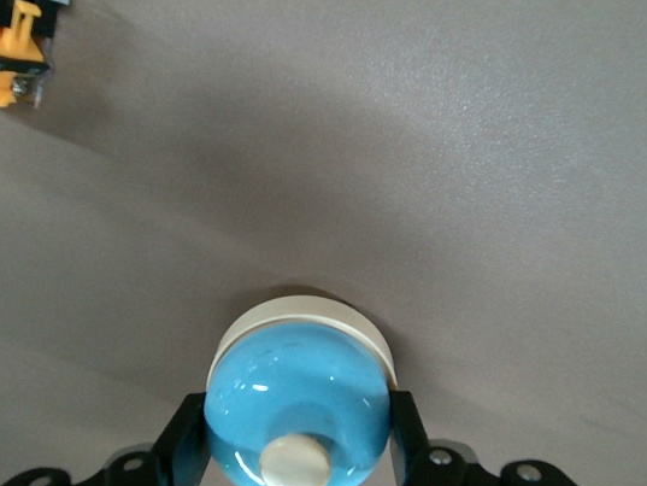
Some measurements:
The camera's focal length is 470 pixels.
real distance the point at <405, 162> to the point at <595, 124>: 6.2 cm.
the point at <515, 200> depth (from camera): 15.3 cm.
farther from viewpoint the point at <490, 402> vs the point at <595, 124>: The point at <490, 402>.
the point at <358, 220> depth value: 15.7 cm.
